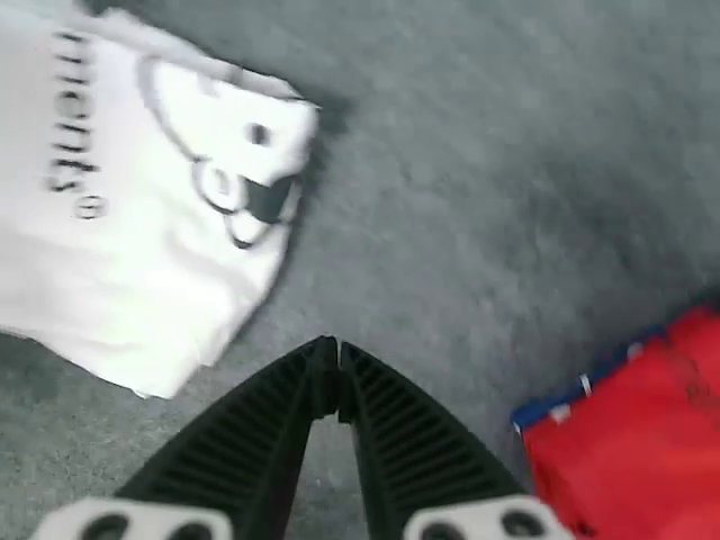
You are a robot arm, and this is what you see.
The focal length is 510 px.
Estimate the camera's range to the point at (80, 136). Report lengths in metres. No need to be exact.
0.24 m or so.
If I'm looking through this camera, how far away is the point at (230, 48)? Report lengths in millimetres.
It's roughly 240 mm from the lens.
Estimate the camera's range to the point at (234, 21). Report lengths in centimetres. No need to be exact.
It's 24 cm away.
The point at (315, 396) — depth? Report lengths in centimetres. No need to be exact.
I'd estimate 12 cm.
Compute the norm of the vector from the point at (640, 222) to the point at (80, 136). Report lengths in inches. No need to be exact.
11 in or so.
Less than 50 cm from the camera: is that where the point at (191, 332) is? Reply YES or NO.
YES
